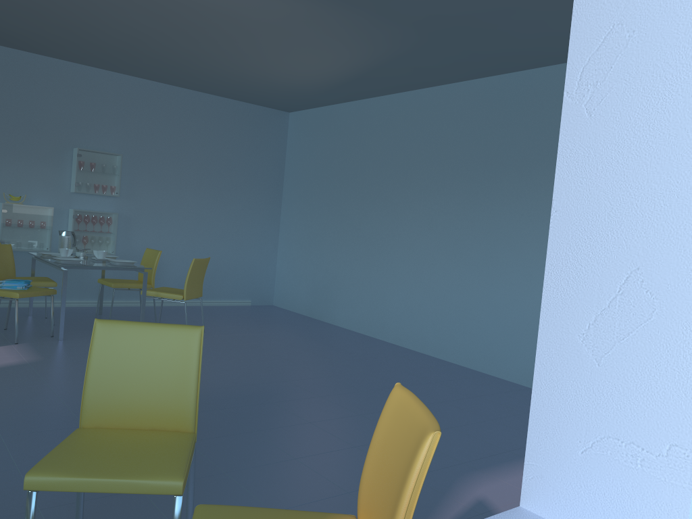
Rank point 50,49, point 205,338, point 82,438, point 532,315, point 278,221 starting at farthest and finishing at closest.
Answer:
point 278,221, point 50,49, point 205,338, point 532,315, point 82,438

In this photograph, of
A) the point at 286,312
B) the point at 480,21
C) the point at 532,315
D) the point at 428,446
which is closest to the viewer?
the point at 428,446

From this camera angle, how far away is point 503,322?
4755 millimetres

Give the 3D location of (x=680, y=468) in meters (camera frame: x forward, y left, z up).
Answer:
(0.63, -0.35, -0.22)

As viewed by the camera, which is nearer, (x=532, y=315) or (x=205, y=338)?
(x=532, y=315)

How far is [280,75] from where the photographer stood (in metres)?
5.83

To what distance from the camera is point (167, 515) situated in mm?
2101

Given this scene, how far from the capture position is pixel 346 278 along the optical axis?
6.52 meters

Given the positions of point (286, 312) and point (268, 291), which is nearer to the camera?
point (286, 312)

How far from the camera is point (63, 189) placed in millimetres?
6130

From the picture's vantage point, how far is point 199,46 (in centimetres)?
509

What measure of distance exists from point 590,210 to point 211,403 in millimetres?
3042

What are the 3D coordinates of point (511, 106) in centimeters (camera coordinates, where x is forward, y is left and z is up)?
(498, -137, 127)

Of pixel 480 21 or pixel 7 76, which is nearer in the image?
pixel 480 21

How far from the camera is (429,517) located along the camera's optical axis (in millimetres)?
2271

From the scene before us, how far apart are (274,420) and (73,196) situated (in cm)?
413

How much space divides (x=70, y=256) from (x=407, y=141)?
3302 mm

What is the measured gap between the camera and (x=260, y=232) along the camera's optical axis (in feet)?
25.0

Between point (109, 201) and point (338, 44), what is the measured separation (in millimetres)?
3213

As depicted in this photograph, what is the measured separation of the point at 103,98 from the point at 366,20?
11.4 feet

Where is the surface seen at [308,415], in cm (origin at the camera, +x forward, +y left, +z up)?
(337, 21, -88)

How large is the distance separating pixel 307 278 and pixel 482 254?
2740 millimetres

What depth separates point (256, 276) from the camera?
7.63 m
